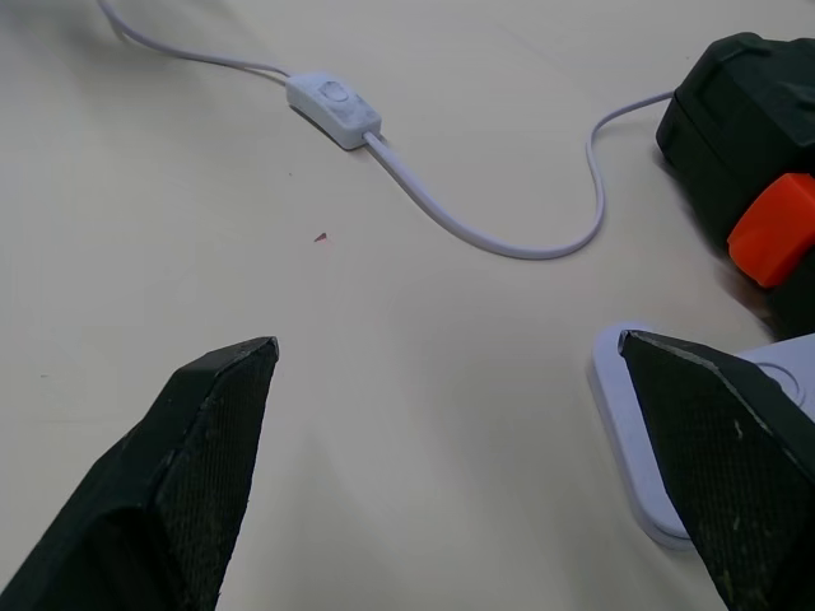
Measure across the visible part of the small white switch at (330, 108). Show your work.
Actual size ≈ 2.7 cm
Edge pixels: (317, 125), (348, 87)
Size in pixels = √((348 − 317)² + (125 − 87)²) = 49 px
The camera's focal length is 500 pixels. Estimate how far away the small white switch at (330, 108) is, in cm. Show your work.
Distance from the camera = focal length × actual size / size in pixels = 500 × 2.7 / 49 = 27.6 cm
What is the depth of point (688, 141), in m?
0.257
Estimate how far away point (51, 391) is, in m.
0.159
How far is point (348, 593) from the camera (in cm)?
11.5
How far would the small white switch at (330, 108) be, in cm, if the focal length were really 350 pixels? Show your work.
Distance from the camera = focal length × actual size / size in pixels = 350 × 2.7 / 49 = 19.3 cm
